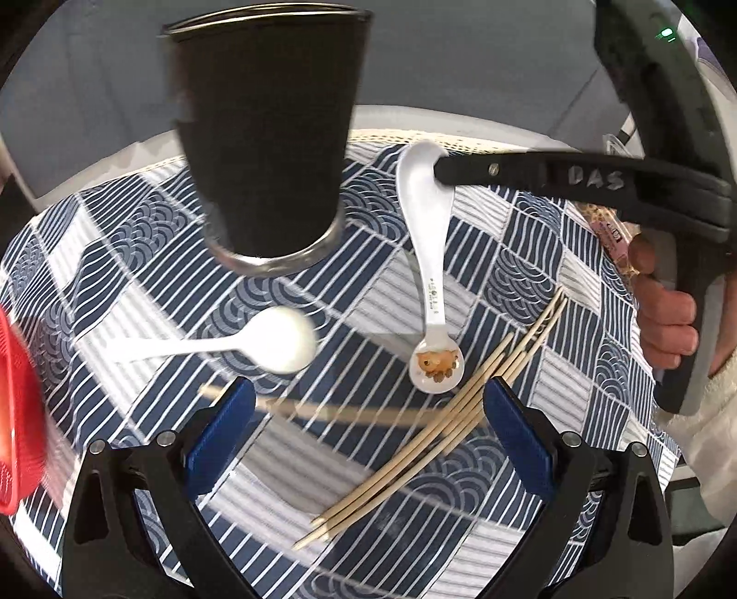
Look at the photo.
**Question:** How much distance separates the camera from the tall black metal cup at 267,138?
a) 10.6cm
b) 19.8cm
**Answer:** a

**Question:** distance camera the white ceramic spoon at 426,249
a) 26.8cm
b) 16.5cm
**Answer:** b

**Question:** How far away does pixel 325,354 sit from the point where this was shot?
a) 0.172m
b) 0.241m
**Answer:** a

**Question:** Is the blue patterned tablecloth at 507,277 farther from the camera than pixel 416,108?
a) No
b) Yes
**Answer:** a

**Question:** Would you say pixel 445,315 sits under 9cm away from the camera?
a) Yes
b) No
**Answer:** b

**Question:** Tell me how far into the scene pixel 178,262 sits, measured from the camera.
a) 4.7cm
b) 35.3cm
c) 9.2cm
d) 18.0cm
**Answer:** d

